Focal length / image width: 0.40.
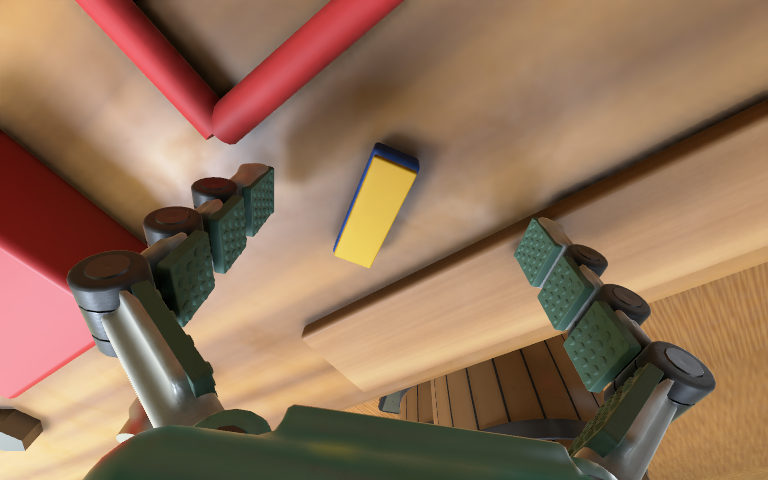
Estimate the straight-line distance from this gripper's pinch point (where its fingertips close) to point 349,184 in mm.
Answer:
30

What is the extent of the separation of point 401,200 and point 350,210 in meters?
0.026

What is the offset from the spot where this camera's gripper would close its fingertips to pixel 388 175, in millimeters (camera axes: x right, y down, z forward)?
(-6, -15, -11)

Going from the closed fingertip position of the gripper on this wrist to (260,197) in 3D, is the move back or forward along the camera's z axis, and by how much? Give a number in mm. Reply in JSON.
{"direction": "back", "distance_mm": 19}

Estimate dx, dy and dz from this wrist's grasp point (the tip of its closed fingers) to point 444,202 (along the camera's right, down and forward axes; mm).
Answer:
(22, -6, 12)

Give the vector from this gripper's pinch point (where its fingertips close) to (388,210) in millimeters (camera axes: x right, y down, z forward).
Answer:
(-6, -1, -2)

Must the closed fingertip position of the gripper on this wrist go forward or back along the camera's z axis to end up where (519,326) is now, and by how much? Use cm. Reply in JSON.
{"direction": "forward", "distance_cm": 4.0}

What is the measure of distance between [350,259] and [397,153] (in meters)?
0.057

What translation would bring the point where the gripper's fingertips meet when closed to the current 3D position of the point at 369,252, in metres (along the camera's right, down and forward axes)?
(-0.015, 0.018, 0.011)

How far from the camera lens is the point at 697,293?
112.0 centimetres

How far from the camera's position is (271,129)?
0.477ft

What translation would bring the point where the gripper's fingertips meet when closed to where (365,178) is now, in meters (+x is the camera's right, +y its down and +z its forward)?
(-0.016, -0.014, -0.010)

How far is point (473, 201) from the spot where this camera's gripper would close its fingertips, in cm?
3.9

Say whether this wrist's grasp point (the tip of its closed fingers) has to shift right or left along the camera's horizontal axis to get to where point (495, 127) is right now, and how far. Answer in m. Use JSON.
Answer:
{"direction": "right", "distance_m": 0.040}

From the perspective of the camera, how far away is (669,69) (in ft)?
0.412

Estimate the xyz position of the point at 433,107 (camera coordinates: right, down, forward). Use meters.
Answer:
(0.021, -0.056, 0.137)

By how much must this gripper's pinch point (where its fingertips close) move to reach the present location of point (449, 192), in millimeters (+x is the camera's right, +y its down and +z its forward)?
(24, -11, 9)

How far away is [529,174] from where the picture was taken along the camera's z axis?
151mm

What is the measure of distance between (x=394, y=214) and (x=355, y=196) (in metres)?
0.020

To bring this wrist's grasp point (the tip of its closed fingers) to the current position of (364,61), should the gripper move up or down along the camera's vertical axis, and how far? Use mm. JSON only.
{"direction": "up", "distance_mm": 59}
